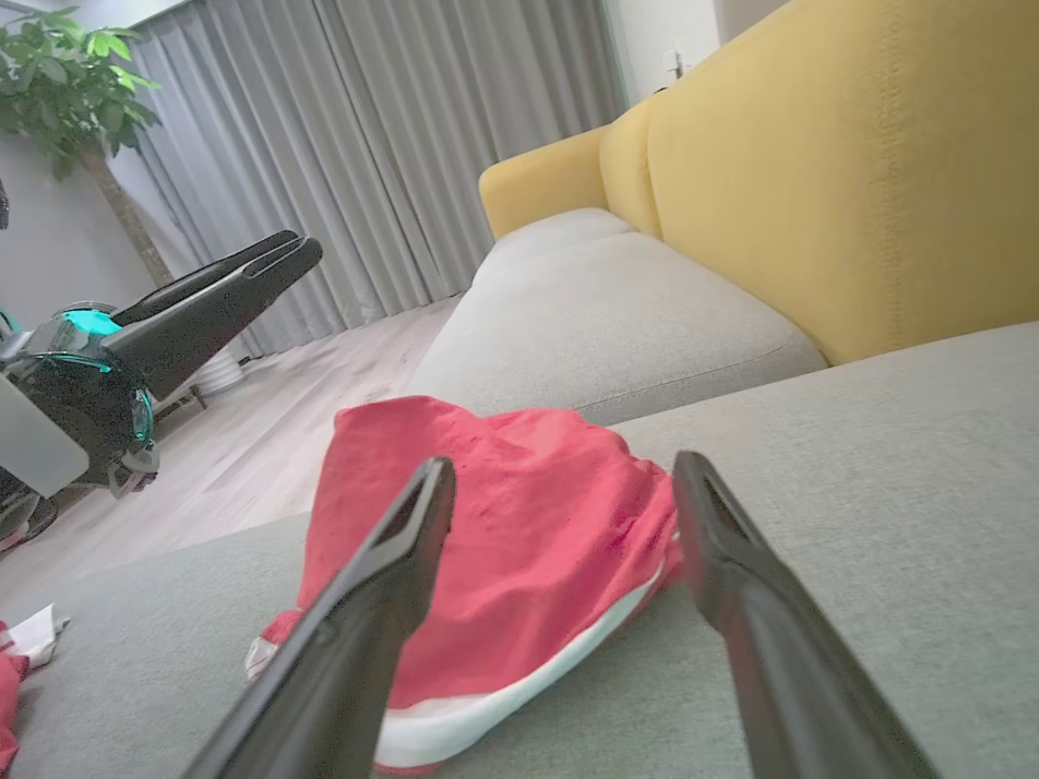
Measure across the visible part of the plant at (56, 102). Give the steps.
Actual span: about 62.5 cm
Opposite edges: (37, 151), (86, 29)
Span in the image = sqrt((86 - 37)^2 + (151 - 29)^2) = 131 px
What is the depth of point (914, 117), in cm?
43.5
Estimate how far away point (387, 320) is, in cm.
351.5
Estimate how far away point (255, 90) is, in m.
3.10
